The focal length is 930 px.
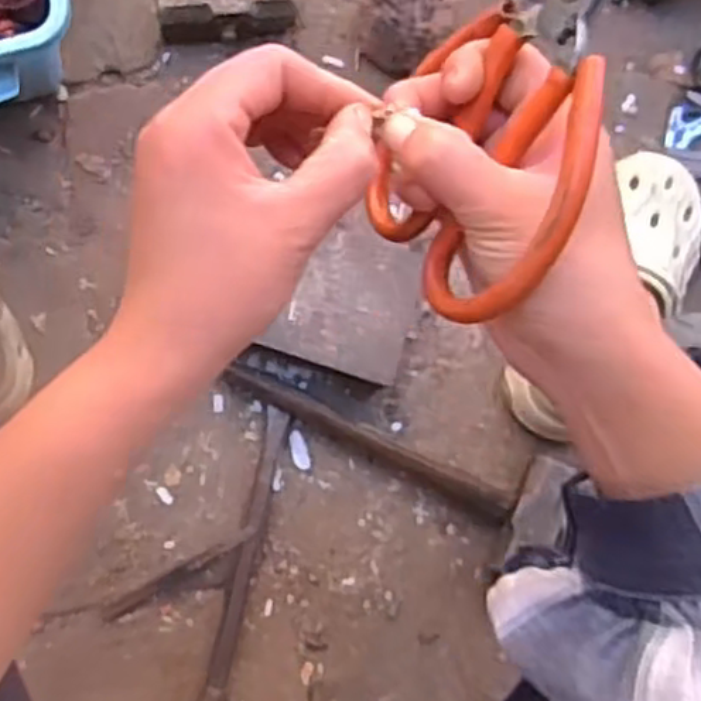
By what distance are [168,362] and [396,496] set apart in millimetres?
575

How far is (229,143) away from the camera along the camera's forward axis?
0.977 feet

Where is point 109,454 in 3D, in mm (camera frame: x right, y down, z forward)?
(-81, 35, 305)

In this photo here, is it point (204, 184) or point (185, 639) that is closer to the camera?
point (204, 184)

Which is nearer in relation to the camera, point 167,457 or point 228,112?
point 228,112

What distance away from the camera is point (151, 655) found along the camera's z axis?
81.0 centimetres

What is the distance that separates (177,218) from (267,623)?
60.3cm

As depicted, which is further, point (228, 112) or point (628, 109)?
point (628, 109)

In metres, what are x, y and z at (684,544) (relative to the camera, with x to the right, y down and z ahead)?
(0.112, 0.066, 0.351)

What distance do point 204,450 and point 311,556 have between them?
133 mm

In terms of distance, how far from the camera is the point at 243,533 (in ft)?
2.722

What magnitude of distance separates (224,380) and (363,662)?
27.2cm

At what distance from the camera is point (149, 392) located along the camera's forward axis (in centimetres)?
30.4

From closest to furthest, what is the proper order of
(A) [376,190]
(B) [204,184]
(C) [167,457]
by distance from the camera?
(B) [204,184] < (A) [376,190] < (C) [167,457]

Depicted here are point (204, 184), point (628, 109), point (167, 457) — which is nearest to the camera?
point (204, 184)

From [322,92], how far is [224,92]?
0.131ft

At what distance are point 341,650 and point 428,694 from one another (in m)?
0.082

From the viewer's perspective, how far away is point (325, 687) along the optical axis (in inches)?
32.88

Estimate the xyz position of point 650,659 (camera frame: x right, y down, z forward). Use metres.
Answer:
(0.100, 0.105, 0.350)

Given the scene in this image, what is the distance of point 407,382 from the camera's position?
0.864 meters

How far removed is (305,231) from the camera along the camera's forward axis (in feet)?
1.023

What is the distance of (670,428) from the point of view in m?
0.338

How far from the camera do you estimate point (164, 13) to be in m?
0.815
